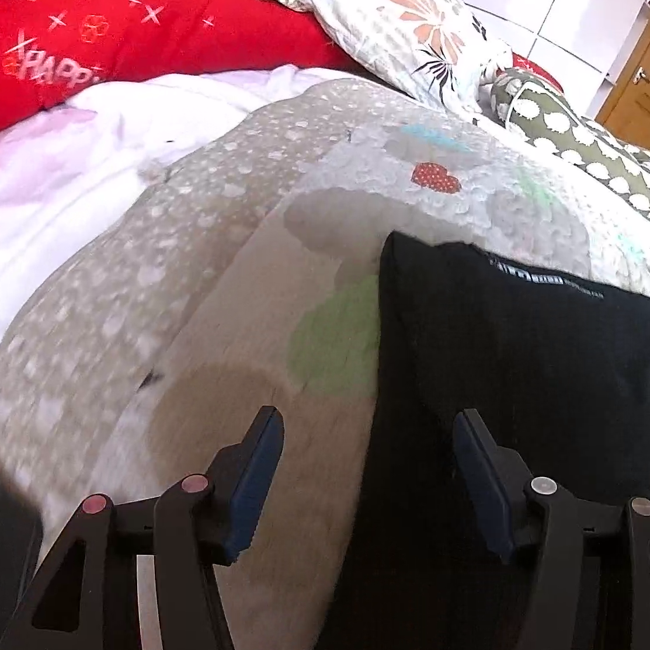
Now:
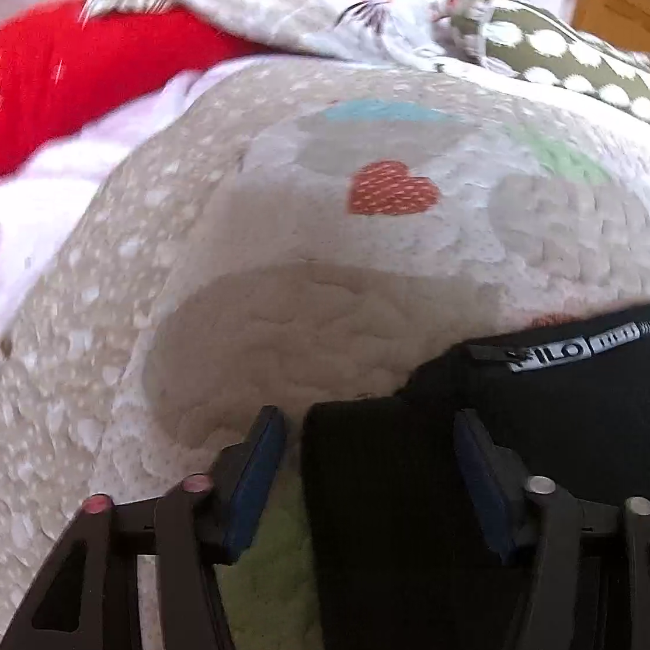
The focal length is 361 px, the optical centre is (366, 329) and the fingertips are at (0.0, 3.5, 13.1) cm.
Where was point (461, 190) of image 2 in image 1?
[473, 189]
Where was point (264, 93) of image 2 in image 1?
[355, 102]
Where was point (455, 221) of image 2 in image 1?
[467, 202]
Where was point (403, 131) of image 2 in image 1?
[445, 151]
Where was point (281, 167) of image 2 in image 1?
[375, 148]
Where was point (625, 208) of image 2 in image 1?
[573, 228]
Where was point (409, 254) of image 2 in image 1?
[440, 209]
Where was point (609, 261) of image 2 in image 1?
[553, 249]
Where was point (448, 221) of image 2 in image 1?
[463, 201]
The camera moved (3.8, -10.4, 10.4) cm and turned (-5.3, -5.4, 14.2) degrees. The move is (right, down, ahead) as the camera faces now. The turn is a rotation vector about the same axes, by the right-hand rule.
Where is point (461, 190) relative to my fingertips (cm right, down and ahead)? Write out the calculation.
In image 1: (473, 189)
Lens distortion: too large to triangulate
Estimated depth ≈ 17.7 cm
Right of the camera ≈ 5.0 cm
Down from the camera ≈ -7.4 cm
From the fingertips = (right, down, depth) - fingertips = (5.0, -7.4, 17.7) - (0.0, 3.5, 13.1) = (5.0, -10.9, 4.6) cm
Would the fingertips close on that exact spot? no
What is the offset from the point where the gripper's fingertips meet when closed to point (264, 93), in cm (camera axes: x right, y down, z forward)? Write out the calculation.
In image 1: (355, 102)
Lens distortion: too large to triangulate
Estimated depth ≈ 24.4 cm
Right of the camera ≈ -8.5 cm
Down from the camera ≈ -19.5 cm
From the fingertips = (right, down, depth) - fingertips = (-8.5, -19.5, 24.4) - (0.0, 3.5, 13.1) = (-8.5, -23.0, 11.3) cm
Would the fingertips close on that exact spot? no
